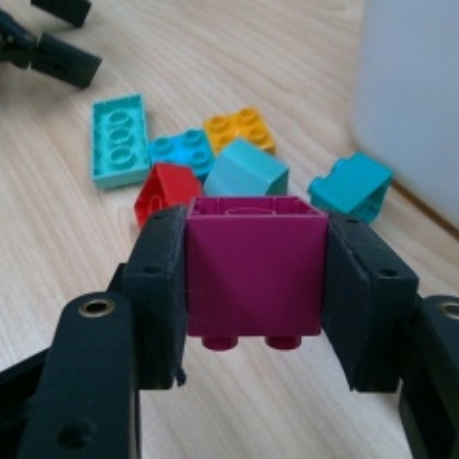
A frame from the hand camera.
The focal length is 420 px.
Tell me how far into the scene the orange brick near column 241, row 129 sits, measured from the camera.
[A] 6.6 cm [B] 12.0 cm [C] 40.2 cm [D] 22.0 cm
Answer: D
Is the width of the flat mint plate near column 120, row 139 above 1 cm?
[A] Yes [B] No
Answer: A
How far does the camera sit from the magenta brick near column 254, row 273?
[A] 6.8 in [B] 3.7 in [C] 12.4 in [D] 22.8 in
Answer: B
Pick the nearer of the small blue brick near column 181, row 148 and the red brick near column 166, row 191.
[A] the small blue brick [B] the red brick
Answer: B
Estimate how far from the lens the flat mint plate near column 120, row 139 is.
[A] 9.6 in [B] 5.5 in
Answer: A
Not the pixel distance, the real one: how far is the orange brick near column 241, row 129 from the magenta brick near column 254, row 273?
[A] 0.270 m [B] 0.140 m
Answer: B
